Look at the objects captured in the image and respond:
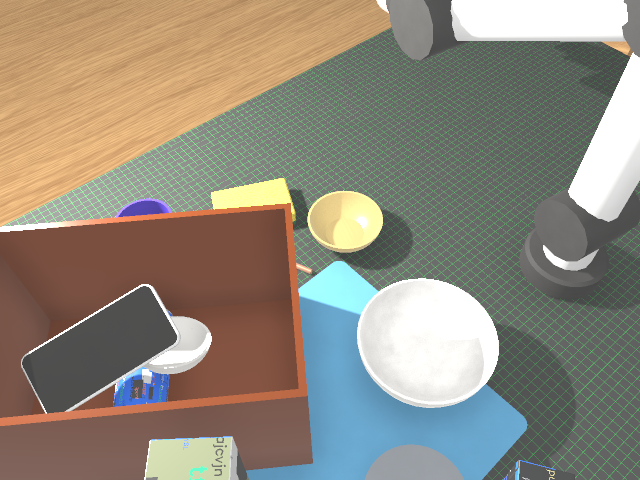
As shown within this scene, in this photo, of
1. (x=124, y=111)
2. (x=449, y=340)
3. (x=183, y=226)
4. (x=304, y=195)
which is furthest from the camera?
(x=124, y=111)

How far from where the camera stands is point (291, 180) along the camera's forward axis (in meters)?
0.83

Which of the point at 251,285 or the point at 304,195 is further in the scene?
the point at 304,195

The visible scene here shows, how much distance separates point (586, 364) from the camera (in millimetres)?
650

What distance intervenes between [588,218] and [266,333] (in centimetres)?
37.1

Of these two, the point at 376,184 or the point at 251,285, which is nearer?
the point at 251,285

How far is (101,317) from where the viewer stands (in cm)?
56.2

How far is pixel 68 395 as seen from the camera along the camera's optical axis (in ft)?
1.80

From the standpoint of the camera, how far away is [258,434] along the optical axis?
20.02 inches

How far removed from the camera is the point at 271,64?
2020mm

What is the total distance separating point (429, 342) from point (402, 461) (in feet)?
0.45

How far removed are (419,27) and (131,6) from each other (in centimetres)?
199.5

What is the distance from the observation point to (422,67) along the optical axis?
3.224 ft

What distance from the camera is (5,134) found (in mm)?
1821

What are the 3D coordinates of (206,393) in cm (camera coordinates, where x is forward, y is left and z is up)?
(63.2, 12.3, -16.6)

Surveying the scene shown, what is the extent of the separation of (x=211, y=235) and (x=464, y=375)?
0.31 meters

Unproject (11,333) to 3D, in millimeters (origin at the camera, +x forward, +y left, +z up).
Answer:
(593, 313, -95)
